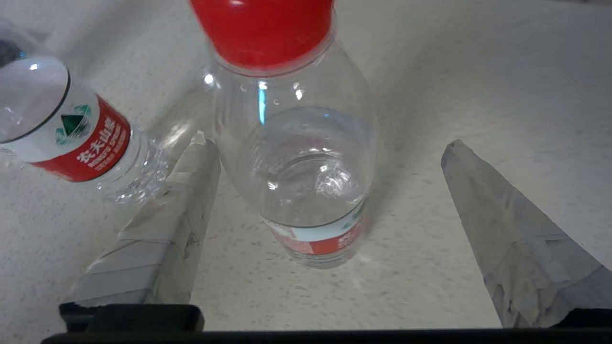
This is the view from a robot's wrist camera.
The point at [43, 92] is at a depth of 17 centimeters.
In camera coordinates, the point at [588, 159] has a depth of 24 centimeters.
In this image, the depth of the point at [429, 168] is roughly 25 centimeters.
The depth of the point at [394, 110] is 28 centimeters.
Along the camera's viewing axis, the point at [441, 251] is 22 centimeters out.
